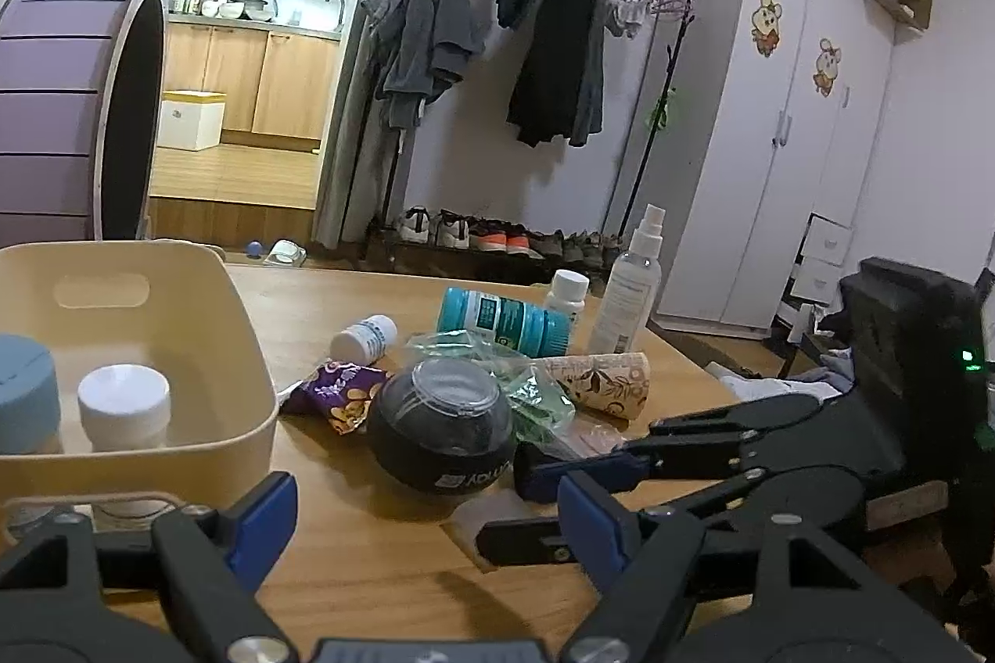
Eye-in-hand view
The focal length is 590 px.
Q: I'd like the distance from the camera to the cream basket at (249,330). Use millimetres. Return JSON.
A: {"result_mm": 238}
Q: Which is closest to the camera between the spray bottle at (628,283) and the white jar at (123,400)? Return JSON.
A: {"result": "white jar"}
Q: What's the minimum gripper opening that fits around the ball at (442,428) in millimetres? Return JSON.
A: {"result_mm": 67}
Q: What depth would a depth sensor at the camera report for the purple snack pack at (343,388) in millimetres? Return JSON.
A: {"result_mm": 319}
